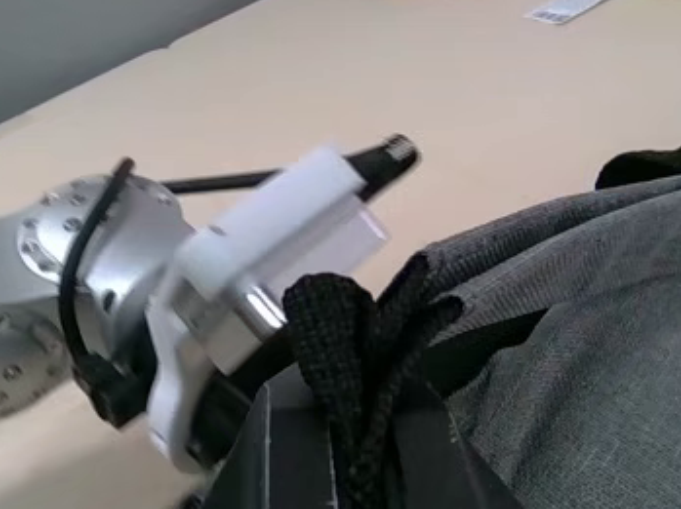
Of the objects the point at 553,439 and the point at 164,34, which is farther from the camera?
the point at 164,34

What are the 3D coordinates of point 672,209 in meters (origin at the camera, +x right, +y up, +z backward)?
(0.055, 0.007, -0.134)

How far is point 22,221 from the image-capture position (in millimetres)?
237

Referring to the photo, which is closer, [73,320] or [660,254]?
[660,254]

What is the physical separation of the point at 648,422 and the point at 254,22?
0.664 meters

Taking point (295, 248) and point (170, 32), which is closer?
point (295, 248)

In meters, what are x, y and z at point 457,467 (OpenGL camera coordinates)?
(0.011, -0.019, -0.071)

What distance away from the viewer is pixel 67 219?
0.760ft

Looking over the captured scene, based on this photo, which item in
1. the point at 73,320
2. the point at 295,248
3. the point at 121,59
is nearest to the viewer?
the point at 295,248

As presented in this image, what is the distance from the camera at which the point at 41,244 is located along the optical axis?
9.00 inches

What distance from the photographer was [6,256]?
22.7 centimetres

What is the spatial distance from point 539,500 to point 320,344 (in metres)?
0.058

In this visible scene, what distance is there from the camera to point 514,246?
0.108 metres

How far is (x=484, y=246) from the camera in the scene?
0.104 m

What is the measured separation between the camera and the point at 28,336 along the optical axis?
22.6 centimetres

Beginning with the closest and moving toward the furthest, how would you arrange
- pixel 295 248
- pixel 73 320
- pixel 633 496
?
pixel 633 496 < pixel 295 248 < pixel 73 320

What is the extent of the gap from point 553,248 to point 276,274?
0.201 feet

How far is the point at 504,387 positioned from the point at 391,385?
5.7cm

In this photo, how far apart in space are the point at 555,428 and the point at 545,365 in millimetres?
11

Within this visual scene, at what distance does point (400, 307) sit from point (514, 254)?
0.085 feet

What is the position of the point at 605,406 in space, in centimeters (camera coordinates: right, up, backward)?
(4.2, -2.5, -12.7)

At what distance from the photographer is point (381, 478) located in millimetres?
71

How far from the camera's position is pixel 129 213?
232mm
